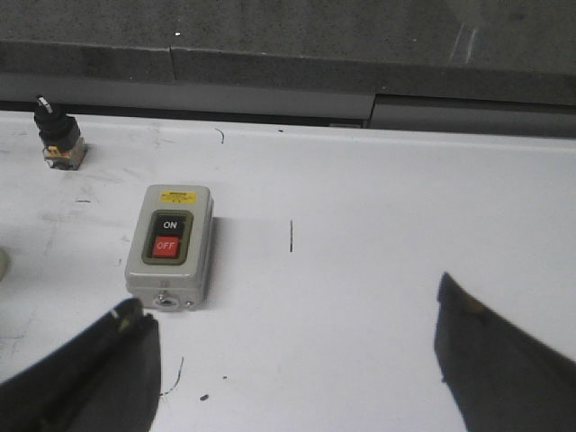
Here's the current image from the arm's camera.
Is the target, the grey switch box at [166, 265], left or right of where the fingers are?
Going by the photo, left.

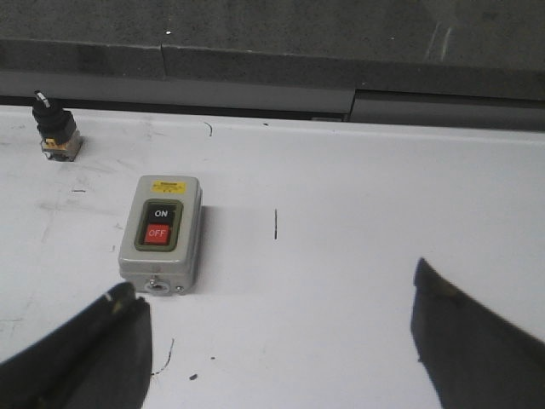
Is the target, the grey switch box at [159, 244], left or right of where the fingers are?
Going by the photo, left.

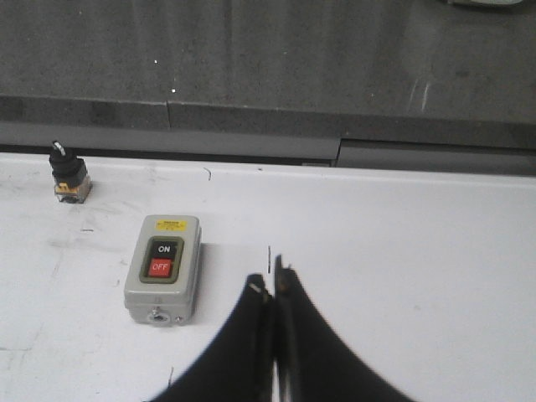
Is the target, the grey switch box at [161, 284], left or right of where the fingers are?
Going by the photo, left.

